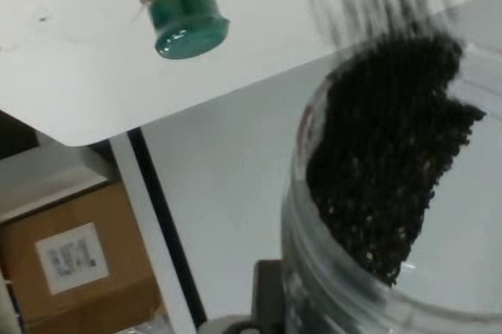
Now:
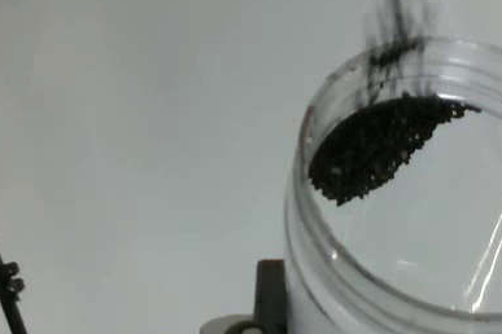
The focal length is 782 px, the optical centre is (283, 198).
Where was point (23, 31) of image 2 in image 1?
[257, 207]
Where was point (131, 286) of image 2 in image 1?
out of view
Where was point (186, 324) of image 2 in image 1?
out of view
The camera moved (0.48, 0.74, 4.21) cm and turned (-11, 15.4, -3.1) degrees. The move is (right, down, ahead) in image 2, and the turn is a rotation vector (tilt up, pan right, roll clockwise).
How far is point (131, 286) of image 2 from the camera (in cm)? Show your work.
Same point in image 1: out of view, so can't triangulate
Estimated depth ≈ 103.5 cm
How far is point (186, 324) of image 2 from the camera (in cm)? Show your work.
Same point in image 1: out of view, so can't triangulate
Estimated depth ≈ 104.3 cm
